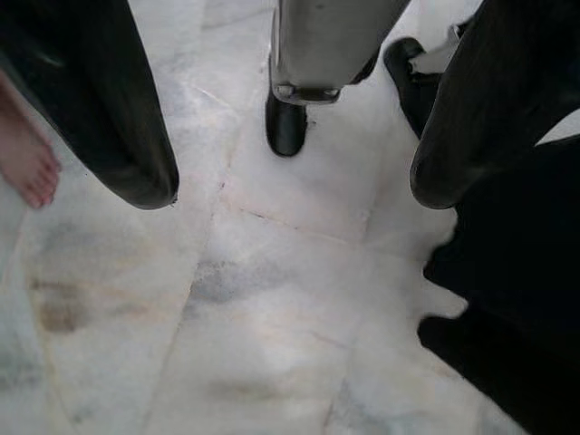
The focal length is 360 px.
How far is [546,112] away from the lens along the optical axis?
0.216 ft

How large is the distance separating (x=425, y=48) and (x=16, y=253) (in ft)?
2.659

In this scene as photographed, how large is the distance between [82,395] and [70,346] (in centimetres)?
9.3

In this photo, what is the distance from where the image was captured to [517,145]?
0.232 feet

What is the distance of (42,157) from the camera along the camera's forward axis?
0.641m

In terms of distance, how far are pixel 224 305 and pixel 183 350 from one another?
0.365ft

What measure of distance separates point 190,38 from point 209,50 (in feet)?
0.127

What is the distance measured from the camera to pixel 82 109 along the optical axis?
0.060 metres

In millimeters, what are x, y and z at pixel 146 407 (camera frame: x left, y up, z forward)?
(265, -341, 667)

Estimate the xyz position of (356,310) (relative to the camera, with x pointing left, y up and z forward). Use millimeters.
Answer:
(-121, -162, 670)

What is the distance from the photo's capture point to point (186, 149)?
2.128 feet

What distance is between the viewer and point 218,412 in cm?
67.2

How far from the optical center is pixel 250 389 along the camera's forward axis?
672mm

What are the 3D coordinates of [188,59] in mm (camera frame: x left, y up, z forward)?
(180, 286, 642)

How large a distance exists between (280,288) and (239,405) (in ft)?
0.760

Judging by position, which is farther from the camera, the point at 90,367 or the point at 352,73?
the point at 90,367

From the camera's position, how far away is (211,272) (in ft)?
2.162

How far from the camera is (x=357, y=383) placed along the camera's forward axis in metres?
0.678

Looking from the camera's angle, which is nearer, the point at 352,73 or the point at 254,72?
the point at 352,73

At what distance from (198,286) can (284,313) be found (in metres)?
0.162

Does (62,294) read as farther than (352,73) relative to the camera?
Yes
